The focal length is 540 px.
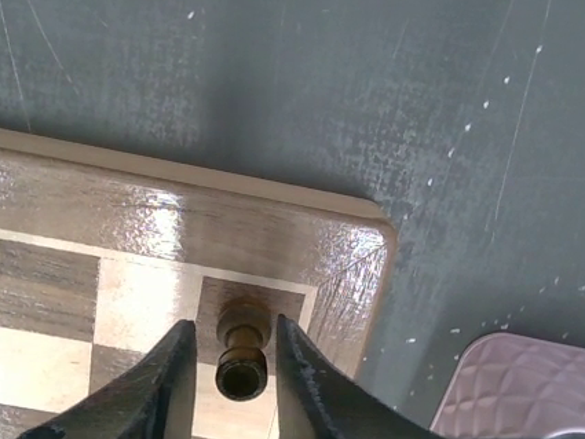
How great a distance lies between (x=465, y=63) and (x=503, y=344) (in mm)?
96

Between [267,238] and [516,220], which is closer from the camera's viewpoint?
[267,238]

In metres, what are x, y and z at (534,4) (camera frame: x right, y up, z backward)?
(0.069, 0.061, -0.163)

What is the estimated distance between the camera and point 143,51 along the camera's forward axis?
0.160 meters

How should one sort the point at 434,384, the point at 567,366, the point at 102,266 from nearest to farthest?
1. the point at 102,266
2. the point at 567,366
3. the point at 434,384

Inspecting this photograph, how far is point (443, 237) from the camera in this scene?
0.185 meters

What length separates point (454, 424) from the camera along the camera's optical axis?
191 millimetres

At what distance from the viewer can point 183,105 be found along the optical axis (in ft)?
0.544

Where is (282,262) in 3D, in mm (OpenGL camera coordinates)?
(-3, -13, -157)

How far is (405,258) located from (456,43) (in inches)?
2.71

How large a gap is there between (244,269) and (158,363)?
5.7 cm

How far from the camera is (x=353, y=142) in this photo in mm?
173

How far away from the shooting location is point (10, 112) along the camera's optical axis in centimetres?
16.3

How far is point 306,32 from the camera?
162 millimetres

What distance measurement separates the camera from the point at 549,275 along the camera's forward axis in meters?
0.191

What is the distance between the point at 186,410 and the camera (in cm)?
11.6

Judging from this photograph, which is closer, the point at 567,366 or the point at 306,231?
the point at 306,231

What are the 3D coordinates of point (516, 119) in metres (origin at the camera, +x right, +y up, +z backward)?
(0.069, 0.031, -0.173)

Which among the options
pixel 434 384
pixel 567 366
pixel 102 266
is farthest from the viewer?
pixel 434 384

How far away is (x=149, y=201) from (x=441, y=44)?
3.80 inches

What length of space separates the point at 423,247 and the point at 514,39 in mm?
68

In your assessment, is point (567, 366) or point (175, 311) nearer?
point (175, 311)

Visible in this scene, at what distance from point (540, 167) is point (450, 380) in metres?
0.083
